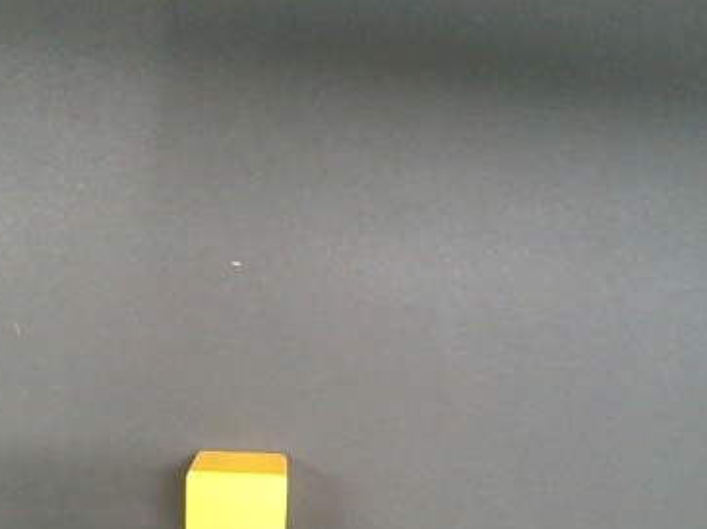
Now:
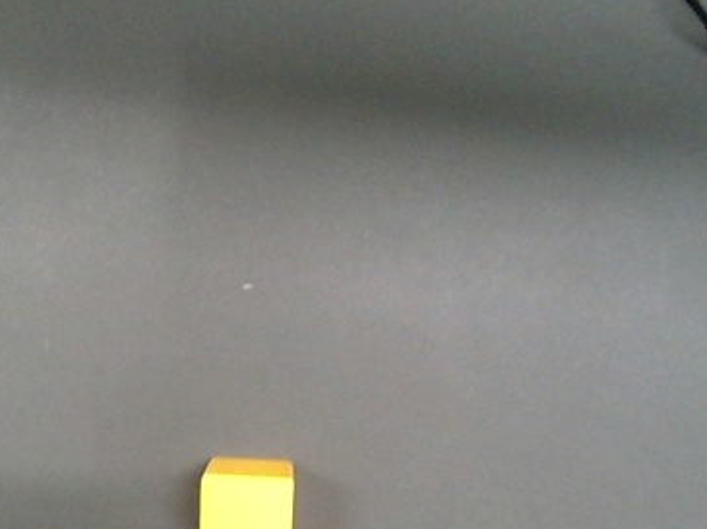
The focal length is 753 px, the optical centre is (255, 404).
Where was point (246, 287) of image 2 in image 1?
[235, 265]
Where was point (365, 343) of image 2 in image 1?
[365, 326]
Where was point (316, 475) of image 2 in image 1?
[312, 468]
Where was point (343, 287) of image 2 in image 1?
[341, 264]
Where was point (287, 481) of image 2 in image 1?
[280, 478]
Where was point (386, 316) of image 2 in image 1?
[388, 296]
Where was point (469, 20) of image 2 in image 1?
out of view
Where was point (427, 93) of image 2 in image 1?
[433, 48]
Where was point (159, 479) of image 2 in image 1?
[142, 474]
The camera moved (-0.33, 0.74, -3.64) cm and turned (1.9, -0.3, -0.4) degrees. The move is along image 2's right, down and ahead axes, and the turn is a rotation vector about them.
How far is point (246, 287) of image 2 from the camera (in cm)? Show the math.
Match in image 1: (235, 265)
Lens distortion: small
Without the rotation = (235, 265) rotated by (-1.9, 0.3, 0.4) degrees = (240, 291)
Disparity in x = 240 − 246 = -6 px, too small to triangulate
Depth ≈ 43.9 cm
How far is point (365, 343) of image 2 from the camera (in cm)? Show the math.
Match in image 1: (365, 326)
Lens distortion: small
Without the rotation = (365, 326) rotated by (-1.9, 0.3, 0.4) degrees = (369, 352)
Disparity in y = 352 − 343 = 9 px, too small to triangulate
Depth ≈ 44.1 cm
